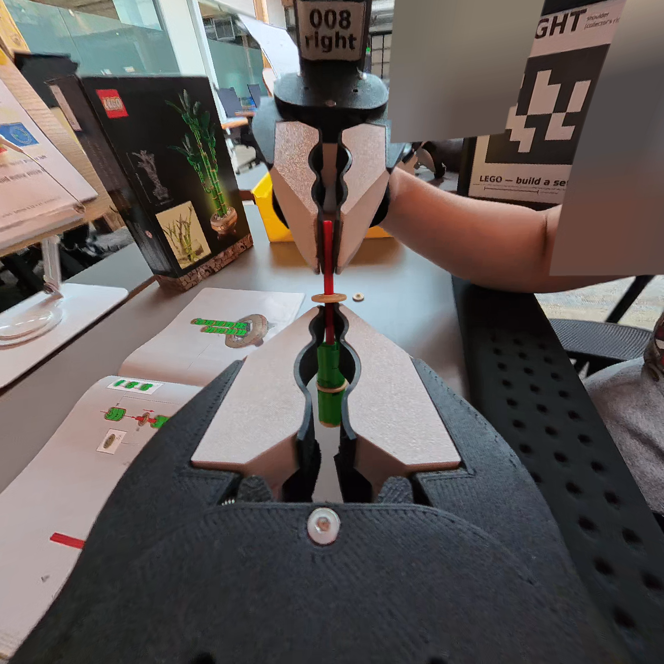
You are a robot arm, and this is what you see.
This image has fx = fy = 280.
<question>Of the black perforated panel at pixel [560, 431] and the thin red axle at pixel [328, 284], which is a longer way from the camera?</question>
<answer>the black perforated panel</answer>
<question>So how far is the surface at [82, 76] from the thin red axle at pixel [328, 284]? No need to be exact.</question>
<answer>around 39cm</answer>
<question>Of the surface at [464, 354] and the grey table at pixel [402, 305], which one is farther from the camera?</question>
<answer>the grey table at pixel [402, 305]</answer>
